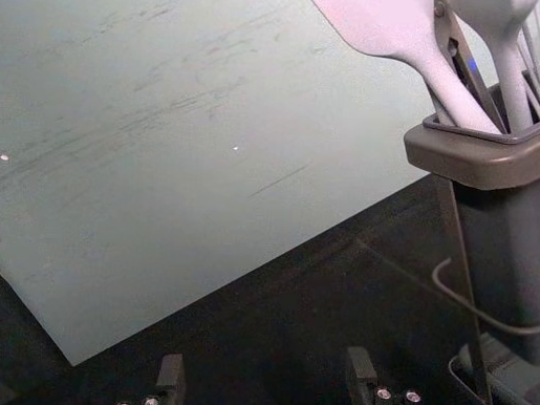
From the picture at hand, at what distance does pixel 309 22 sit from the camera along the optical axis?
2.226ft

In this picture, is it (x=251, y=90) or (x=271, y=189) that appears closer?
(x=251, y=90)

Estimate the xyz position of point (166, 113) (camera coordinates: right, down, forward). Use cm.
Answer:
(-16.2, -13.8, 63.6)

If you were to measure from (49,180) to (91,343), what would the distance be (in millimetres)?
294

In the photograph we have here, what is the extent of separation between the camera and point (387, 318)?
15.21 inches

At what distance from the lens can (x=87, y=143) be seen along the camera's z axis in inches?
23.86

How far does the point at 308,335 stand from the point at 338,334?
0.03 m

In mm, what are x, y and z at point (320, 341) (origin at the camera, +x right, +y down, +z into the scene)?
(46, 128, 384)

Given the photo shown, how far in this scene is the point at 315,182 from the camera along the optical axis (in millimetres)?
773

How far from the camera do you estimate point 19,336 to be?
589 millimetres

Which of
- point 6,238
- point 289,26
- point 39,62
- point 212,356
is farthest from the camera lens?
point 289,26

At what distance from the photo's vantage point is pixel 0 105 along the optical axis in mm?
550

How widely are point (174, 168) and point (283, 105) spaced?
8.37 inches

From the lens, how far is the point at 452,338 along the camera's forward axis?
1.165ft

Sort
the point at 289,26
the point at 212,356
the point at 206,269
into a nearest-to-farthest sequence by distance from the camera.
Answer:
the point at 212,356 → the point at 289,26 → the point at 206,269

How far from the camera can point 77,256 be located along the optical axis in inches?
25.49

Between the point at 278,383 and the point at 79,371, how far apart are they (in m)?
0.23

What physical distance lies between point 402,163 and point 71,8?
2.080 feet

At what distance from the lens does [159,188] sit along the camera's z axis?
667 millimetres

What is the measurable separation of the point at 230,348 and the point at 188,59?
431 mm

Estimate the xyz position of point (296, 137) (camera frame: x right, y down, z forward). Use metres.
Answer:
(0.045, -0.114, 0.732)

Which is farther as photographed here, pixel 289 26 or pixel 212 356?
pixel 289 26
